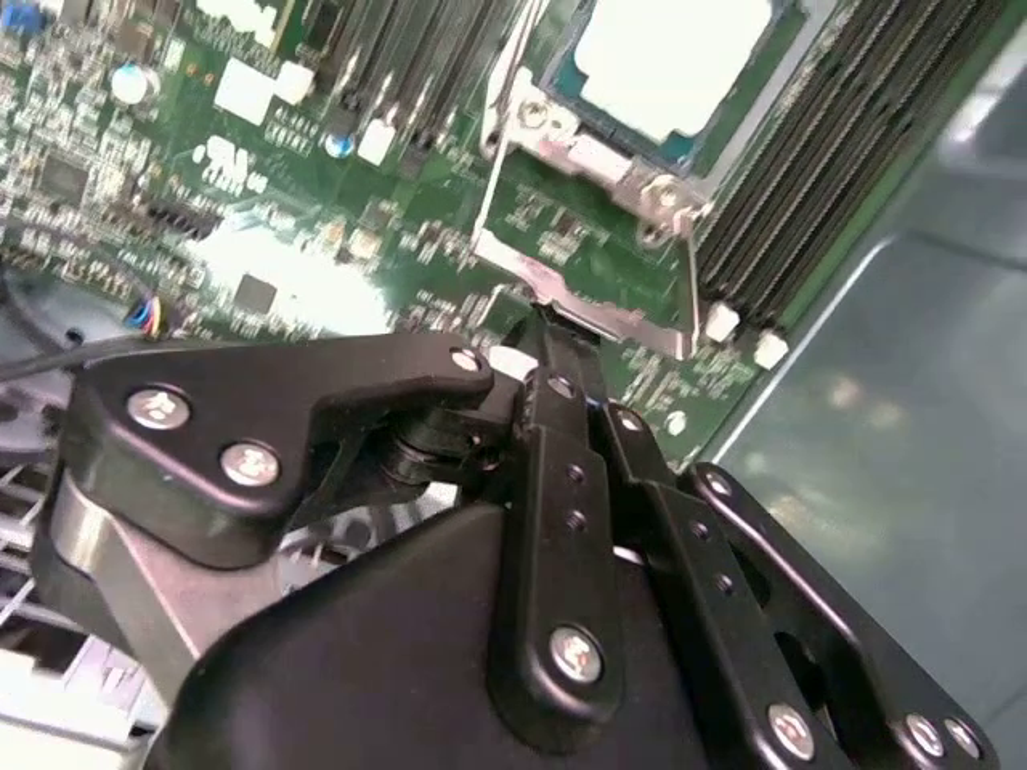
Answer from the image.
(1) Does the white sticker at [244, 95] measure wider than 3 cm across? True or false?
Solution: false
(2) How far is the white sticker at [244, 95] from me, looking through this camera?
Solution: 17.3 cm
